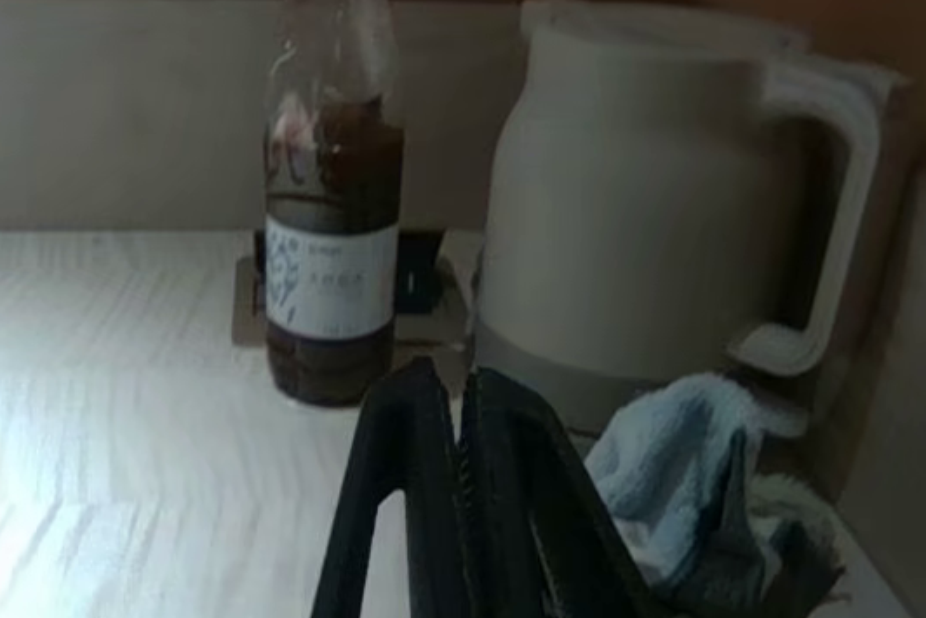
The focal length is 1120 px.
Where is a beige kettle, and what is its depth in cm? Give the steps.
Position in the image: (644, 194)
Edge pixels: (489, 200), (867, 250)
Size in the image = √((867 - 489)² + (250 - 200)²) = 381 px
True size ≈ 16.8 cm
Depth = focal length × true size / size in the image = 1120 × 16.8 / 381 = 49.4 cm
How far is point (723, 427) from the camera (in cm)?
37.2
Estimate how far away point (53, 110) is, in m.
0.708
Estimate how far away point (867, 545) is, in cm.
46.3
